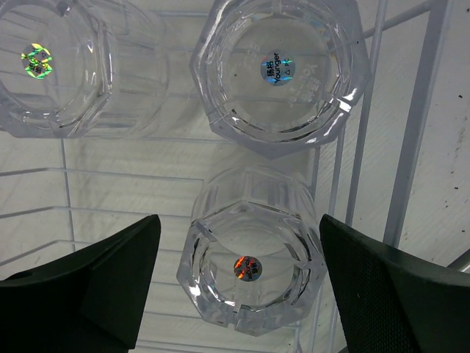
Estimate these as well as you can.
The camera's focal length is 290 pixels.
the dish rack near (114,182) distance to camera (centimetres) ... 24.4
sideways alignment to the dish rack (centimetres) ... left by 10.5
